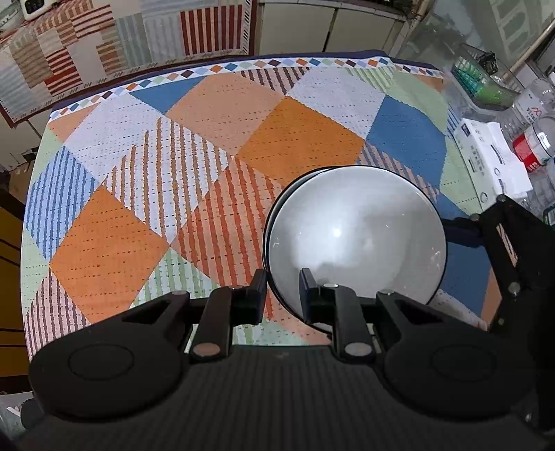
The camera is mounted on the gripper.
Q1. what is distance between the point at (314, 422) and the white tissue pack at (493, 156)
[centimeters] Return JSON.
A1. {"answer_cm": 40.6}

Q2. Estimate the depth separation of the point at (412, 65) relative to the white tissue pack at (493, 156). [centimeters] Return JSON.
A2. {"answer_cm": 14.3}

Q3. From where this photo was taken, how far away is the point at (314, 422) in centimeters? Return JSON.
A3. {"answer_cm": 3.7}

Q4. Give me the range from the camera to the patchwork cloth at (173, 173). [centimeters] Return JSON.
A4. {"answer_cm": 26.9}

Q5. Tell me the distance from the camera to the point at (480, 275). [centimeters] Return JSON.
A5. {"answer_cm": 26.2}

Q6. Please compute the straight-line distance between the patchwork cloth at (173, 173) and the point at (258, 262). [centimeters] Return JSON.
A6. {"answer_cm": 13.5}

